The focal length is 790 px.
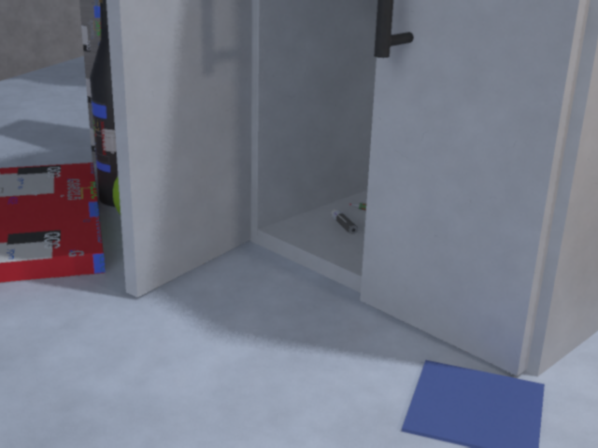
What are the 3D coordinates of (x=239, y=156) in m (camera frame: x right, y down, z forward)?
(-0.055, -0.063, 0.735)

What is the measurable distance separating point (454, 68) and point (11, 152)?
67.1 cm

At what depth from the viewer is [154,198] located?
0.656 m

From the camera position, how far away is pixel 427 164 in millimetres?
585

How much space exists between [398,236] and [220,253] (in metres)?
0.199

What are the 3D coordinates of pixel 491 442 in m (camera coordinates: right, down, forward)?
(0.124, 0.141, 0.508)

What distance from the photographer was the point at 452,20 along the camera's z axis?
53.7 cm

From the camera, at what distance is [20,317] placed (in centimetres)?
63.9

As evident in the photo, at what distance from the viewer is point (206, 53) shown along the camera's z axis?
2.170 ft

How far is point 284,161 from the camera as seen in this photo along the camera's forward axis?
0.773 meters

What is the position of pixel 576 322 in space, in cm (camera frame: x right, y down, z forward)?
(21.3, 7.6, 60.5)

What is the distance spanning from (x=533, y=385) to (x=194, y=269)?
1.046 ft

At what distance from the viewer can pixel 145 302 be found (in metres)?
0.668

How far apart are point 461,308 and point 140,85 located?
300mm

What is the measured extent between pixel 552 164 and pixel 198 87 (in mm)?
302

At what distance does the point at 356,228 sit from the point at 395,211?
0.150 m

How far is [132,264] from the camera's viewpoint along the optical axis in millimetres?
660

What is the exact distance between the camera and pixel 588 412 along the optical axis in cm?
54.6
